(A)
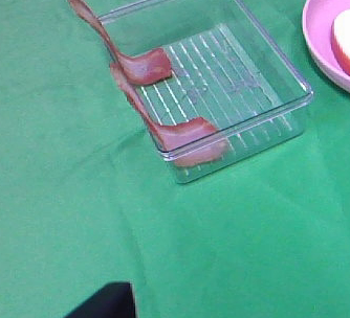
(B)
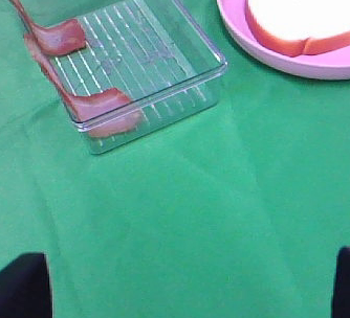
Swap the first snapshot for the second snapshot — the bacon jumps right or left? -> left
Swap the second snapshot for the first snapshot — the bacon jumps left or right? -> right
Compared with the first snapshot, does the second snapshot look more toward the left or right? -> right
